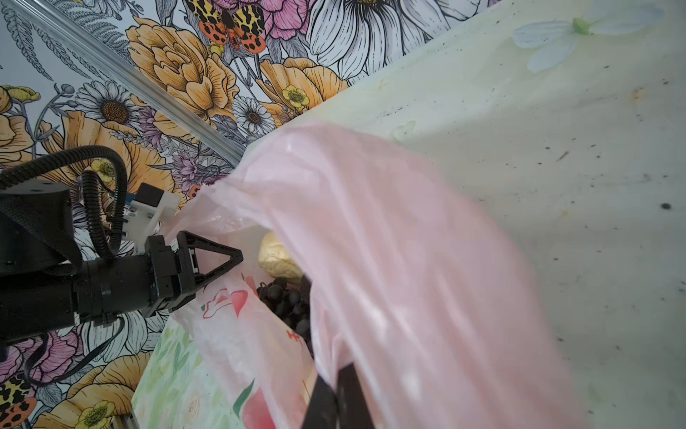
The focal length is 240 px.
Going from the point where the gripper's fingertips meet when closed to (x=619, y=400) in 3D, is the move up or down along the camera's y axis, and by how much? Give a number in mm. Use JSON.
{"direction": "down", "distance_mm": 40}

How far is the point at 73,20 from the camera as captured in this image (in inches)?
21.29

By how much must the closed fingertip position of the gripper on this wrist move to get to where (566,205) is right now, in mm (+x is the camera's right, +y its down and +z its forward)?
(180, -67, 92)

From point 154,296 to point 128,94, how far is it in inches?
25.85

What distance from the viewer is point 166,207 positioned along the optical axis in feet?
1.002

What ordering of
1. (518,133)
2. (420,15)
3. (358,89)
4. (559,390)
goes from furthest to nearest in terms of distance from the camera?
(358,89) > (420,15) > (518,133) > (559,390)

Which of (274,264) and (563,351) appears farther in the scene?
(274,264)

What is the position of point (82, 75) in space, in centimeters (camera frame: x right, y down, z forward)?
(-60.4, -34.0, 57.5)

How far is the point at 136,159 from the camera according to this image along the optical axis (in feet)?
2.093

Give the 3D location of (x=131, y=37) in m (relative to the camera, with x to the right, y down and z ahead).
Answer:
(-0.462, -0.401, 0.544)

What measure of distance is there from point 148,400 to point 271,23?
0.742 metres

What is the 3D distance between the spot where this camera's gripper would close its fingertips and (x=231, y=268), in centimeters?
24.1

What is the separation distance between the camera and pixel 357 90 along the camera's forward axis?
471 millimetres

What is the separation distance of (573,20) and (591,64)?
68 millimetres

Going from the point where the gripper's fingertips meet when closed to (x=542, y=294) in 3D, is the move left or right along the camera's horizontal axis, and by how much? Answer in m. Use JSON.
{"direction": "right", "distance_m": 0.150}

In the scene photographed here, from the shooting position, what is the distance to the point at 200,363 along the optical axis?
16.89 inches

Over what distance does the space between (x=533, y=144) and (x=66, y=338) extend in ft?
2.913

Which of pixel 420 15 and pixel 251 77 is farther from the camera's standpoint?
pixel 251 77

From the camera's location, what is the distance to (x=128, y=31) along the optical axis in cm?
53.4

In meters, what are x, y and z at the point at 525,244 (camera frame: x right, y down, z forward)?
(0.152, 0.013, 0.193)

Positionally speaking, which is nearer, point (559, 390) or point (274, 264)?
point (559, 390)

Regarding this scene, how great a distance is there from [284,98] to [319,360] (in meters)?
0.613

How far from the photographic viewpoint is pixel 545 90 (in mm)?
235

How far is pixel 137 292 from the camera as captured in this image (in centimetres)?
24.8

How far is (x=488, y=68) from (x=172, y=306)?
45.8cm

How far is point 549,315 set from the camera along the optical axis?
0.166 metres

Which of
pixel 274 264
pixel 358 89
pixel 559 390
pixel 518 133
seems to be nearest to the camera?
pixel 559 390
